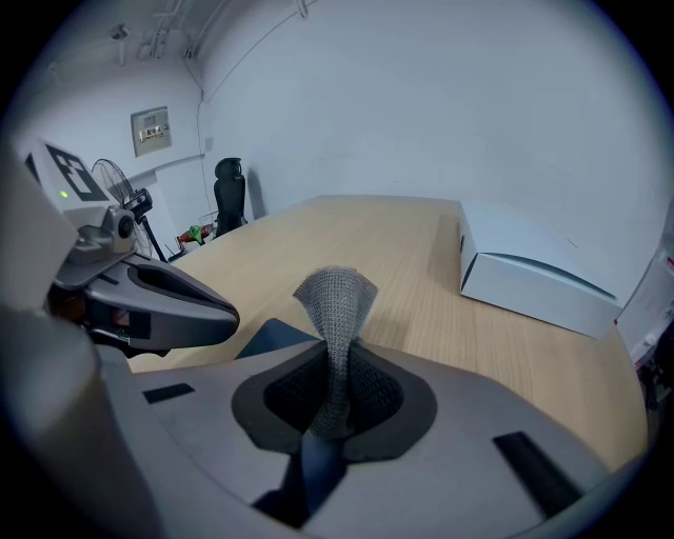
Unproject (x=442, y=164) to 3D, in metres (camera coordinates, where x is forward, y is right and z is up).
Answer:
(0.578, 0.475, 0.450)

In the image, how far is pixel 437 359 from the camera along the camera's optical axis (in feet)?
0.37

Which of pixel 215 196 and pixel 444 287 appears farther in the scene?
pixel 215 196

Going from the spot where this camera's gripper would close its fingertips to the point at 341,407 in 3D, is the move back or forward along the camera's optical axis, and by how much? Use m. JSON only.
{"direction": "back", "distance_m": 0.021}

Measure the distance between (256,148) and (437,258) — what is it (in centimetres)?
162.9

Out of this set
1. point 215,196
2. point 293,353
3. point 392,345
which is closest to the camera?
point 293,353

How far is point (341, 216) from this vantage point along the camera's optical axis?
49.2cm

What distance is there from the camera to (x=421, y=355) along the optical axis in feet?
0.40

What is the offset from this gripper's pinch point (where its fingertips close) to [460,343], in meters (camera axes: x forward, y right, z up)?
(0.013, 0.123, -0.023)

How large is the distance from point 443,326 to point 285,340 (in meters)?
0.15

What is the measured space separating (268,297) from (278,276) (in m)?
0.05

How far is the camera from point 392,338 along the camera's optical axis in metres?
0.14

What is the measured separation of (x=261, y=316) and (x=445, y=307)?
0.714 ft

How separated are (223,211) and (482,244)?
1.59 meters

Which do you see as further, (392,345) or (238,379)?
(392,345)

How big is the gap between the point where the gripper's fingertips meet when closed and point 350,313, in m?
0.03

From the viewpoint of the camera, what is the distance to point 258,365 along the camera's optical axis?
62mm

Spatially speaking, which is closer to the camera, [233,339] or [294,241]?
[233,339]

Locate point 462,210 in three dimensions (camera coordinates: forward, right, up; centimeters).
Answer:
(27.1, 25.8, 11.1)

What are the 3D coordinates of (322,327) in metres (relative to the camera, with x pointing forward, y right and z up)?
(0.106, -0.010, -0.044)

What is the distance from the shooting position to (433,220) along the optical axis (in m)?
0.40

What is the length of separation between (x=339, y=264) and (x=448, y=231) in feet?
0.92

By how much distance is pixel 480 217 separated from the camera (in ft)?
0.71

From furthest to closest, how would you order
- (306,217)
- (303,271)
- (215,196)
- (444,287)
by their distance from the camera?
(215,196), (306,217), (303,271), (444,287)

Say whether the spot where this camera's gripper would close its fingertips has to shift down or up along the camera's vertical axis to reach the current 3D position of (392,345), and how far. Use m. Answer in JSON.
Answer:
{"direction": "down", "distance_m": 0.022}

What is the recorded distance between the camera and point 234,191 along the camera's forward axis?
1216mm

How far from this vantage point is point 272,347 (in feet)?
0.40
